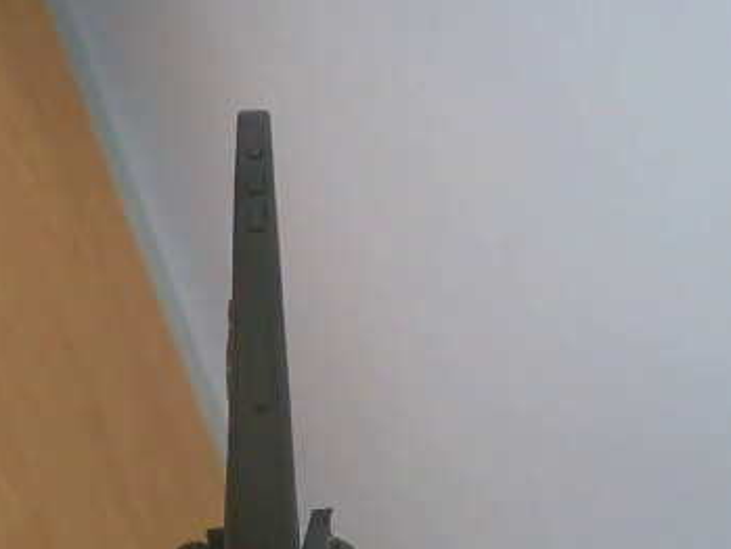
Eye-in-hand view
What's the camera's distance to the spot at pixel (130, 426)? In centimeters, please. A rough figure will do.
About 51 cm from the camera.
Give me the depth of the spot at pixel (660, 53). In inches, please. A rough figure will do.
It's roughly 17 in from the lens.
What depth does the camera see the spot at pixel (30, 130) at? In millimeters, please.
Somewhere near 510 mm.
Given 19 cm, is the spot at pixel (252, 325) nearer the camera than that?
Yes.
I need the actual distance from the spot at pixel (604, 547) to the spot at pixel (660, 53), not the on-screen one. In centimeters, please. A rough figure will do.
I get 28 cm.
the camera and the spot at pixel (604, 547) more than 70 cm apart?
No.
